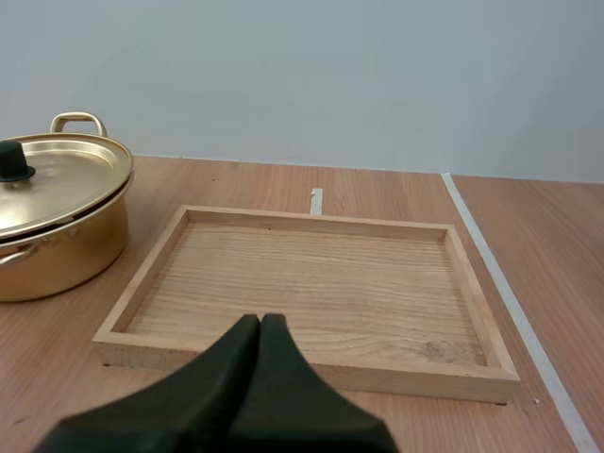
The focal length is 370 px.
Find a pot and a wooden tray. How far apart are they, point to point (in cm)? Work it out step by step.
Pot: pixel (66, 183), depth ≈ 28.3 cm
Wooden tray: pixel (380, 297), depth ≈ 28.7 cm
Difference across the image ≈ 26.0 cm
Depth difference = 28.7 − 28.3 = 0.4 cm
Straight-line distance = √(difference across the image² + depth difference²) = √(26.0² + 0.4²) = 26.0 cm
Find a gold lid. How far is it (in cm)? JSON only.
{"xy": [80, 167], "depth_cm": 30.6}
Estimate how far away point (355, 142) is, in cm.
45.9
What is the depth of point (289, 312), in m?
0.272
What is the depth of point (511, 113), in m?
0.426
